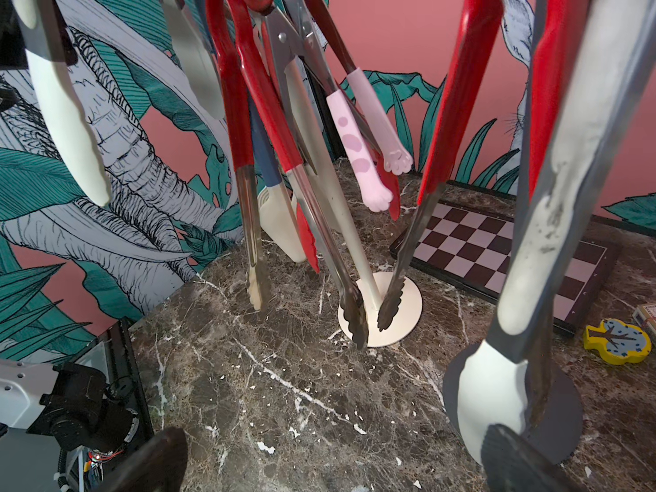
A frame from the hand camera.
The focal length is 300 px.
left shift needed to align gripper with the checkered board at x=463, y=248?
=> No.
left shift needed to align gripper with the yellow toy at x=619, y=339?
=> No.
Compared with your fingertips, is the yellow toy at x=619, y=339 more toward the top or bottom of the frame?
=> Top.
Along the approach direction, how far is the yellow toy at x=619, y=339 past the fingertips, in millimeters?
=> ~210 mm.
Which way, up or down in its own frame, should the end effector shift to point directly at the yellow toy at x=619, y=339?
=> Down.
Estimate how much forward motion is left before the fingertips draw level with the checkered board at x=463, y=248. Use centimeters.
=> ~38.1 cm.
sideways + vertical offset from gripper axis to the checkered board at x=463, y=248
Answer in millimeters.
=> Right 213 mm and down 94 mm.
